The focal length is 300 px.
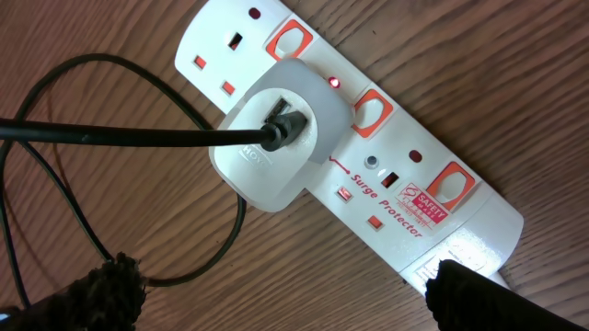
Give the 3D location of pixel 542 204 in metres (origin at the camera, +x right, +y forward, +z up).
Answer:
(0.136, 0.160, -0.022)

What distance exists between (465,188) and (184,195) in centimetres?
18.8

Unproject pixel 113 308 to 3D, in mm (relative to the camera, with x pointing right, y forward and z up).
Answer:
(-48, 80, -39)

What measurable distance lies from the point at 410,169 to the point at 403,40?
0.071 meters

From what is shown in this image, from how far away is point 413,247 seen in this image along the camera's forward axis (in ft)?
0.514

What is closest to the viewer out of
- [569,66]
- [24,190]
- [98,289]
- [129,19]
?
[98,289]

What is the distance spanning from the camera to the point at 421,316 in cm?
19.5

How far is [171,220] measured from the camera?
0.238m

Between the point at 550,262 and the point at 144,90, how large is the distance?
10.94 inches

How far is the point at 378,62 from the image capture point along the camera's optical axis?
167mm

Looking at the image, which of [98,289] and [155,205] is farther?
[155,205]

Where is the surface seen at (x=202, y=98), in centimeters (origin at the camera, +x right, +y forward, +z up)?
(-6.0, 20.1, 4.4)

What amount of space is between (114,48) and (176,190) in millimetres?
112

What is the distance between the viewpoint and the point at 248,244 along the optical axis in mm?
225

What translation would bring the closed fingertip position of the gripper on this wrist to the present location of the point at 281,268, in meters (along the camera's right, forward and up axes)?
(-0.008, 0.127, -0.043)

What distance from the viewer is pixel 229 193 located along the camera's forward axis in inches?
8.61

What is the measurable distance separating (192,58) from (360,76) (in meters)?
0.094

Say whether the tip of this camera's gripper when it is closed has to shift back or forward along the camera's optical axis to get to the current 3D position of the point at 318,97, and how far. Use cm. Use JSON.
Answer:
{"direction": "forward", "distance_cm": 2.7}

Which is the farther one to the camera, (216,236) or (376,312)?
(216,236)

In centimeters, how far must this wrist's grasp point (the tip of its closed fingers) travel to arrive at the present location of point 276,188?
4.7

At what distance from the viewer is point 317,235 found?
209 mm

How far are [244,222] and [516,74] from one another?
0.615ft

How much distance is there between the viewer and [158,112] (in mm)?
216

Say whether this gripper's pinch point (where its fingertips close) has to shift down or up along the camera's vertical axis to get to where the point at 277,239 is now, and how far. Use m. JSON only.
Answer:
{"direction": "down", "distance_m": 0.020}

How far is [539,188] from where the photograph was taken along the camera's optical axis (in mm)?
159

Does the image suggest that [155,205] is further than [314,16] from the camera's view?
Yes

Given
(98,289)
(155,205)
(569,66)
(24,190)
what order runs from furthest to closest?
(24,190) > (155,205) > (569,66) > (98,289)
